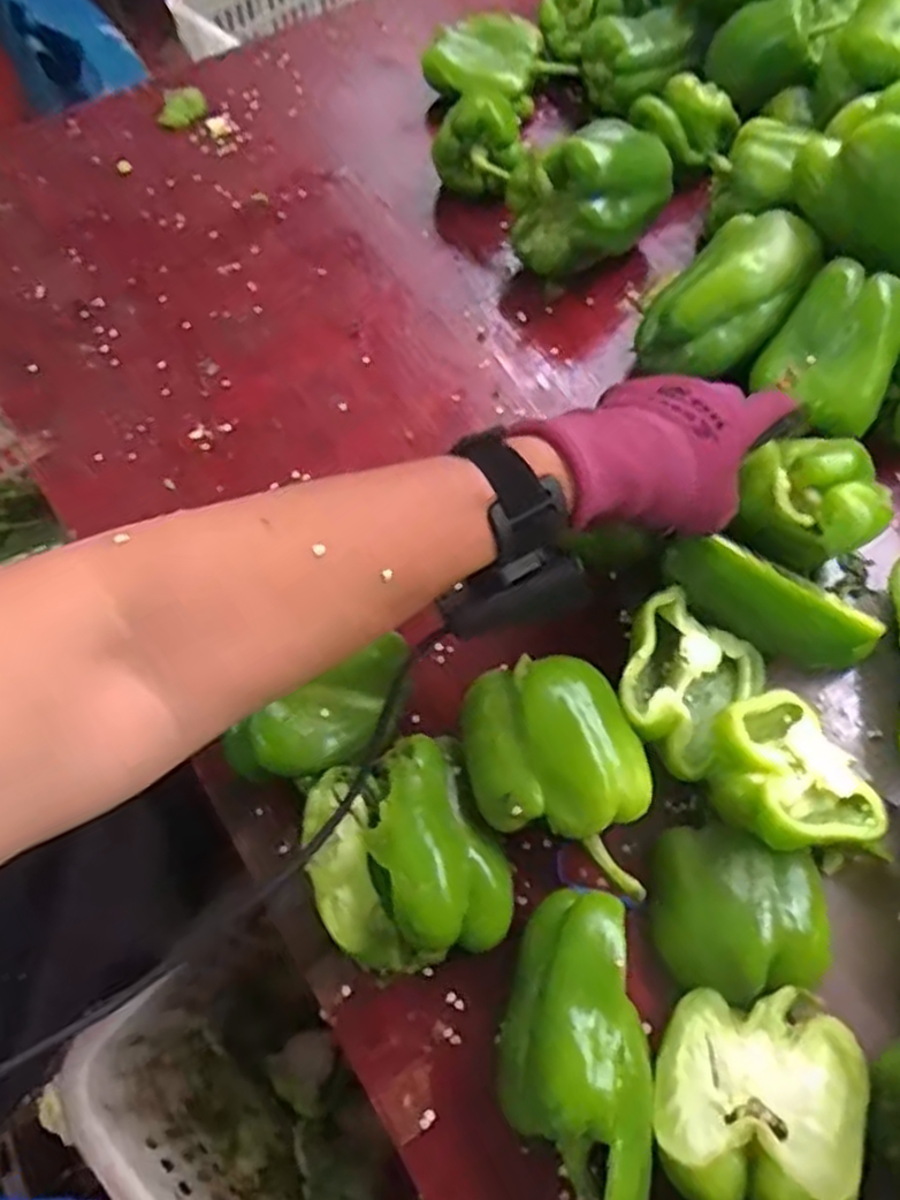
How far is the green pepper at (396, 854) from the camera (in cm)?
41.4
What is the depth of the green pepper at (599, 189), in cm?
62.3
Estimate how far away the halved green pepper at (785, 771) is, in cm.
43.0
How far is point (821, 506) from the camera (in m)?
0.453
